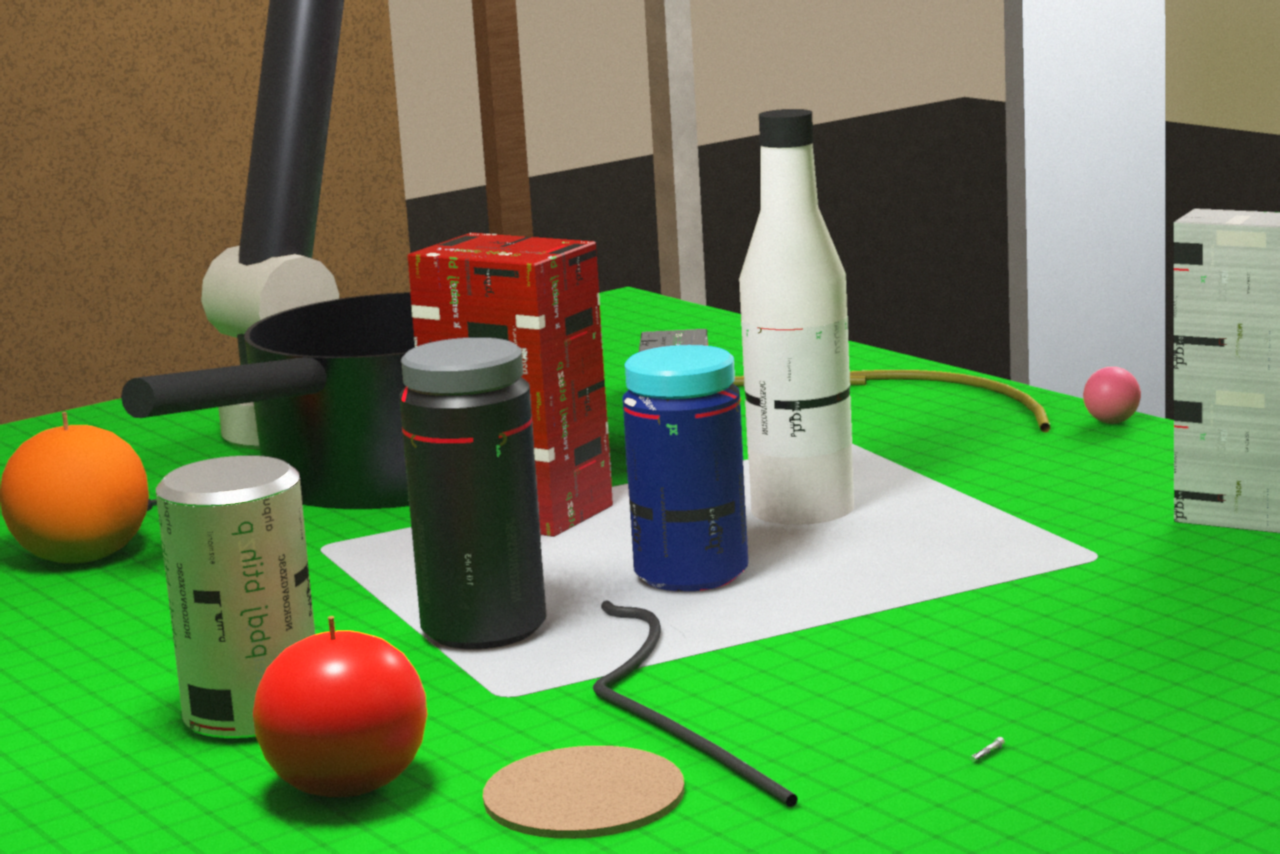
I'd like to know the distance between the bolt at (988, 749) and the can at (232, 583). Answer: around 0.35 m
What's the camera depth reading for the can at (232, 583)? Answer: around 1.13 m
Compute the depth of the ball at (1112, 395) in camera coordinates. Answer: around 1.55 m
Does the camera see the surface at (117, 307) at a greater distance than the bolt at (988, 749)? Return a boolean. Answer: true
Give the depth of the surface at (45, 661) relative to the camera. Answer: around 1.27 m
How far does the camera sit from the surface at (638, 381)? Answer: around 1.29 m
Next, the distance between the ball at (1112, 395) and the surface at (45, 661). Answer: around 0.68 m
